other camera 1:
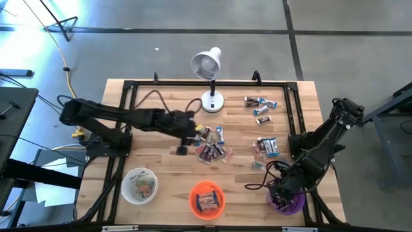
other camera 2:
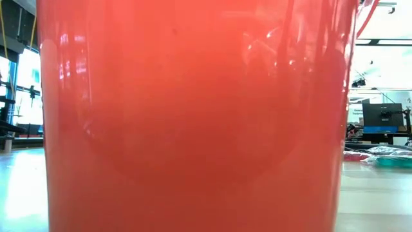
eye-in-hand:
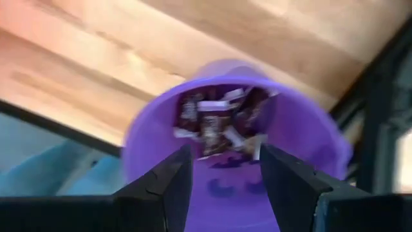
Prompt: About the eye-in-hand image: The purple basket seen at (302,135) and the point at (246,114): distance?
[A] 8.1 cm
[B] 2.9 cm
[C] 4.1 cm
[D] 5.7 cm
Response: [D] 5.7 cm

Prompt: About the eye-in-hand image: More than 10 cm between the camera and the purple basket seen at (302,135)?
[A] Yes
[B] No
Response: [A] Yes

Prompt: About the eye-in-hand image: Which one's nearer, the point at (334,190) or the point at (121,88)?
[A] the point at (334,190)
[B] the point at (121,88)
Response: [A] the point at (334,190)

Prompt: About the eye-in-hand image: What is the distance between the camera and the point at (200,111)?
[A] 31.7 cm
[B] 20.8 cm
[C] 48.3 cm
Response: [B] 20.8 cm

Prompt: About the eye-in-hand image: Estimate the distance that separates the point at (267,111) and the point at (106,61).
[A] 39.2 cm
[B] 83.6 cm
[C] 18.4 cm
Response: [C] 18.4 cm

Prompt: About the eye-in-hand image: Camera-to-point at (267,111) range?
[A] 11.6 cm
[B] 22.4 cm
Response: [B] 22.4 cm

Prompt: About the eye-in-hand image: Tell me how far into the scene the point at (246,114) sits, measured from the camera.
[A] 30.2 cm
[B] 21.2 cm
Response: [B] 21.2 cm

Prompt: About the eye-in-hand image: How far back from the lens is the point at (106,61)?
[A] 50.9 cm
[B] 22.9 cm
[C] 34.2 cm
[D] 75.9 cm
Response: [B] 22.9 cm

